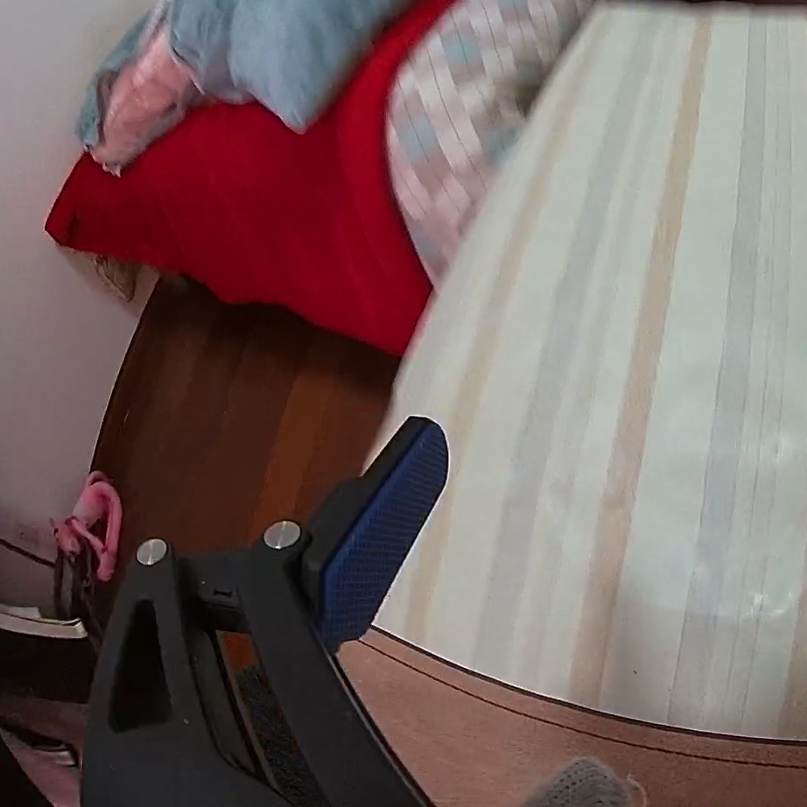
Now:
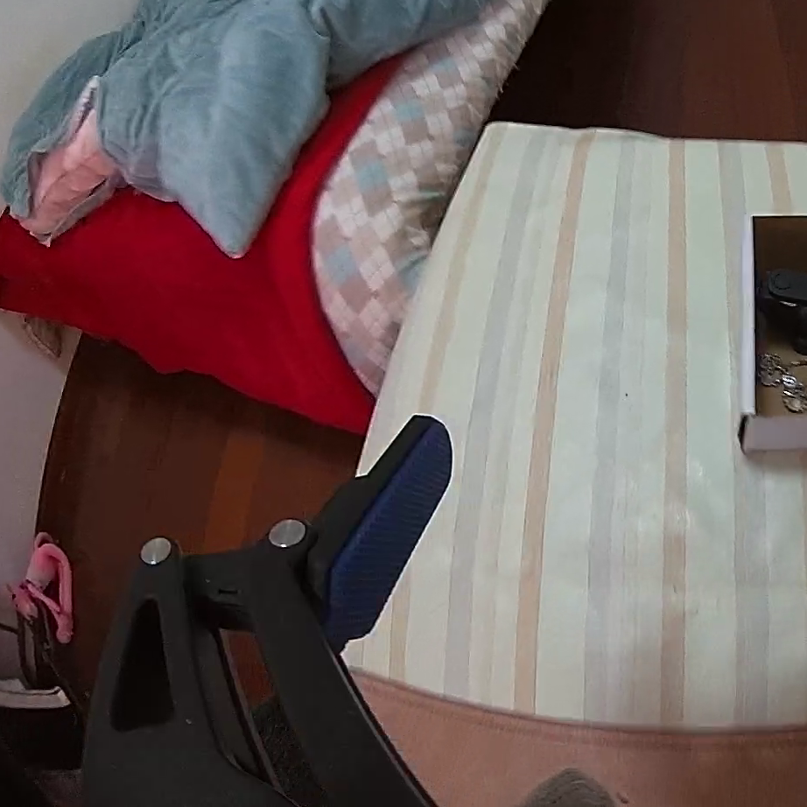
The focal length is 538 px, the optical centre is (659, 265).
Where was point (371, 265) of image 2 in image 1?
[454, 138]
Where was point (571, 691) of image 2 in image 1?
[657, 674]
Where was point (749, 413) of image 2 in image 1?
out of view
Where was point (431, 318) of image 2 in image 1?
[520, 184]
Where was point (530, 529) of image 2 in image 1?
[625, 438]
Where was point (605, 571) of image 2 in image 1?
[726, 501]
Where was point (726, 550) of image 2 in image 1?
out of view
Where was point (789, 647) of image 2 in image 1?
out of view
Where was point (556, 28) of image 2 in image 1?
out of view
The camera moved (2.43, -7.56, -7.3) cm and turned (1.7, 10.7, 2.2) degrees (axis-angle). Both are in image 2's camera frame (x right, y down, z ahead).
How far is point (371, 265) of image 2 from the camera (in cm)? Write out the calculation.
Match in image 1: (454, 138)
Lens distortion: too large to triangulate
Depth by eye: about 41.1 cm
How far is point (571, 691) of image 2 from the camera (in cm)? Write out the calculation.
Match in image 1: (657, 674)
Lens distortion: too large to triangulate
Depth by eye: about 22.7 cm
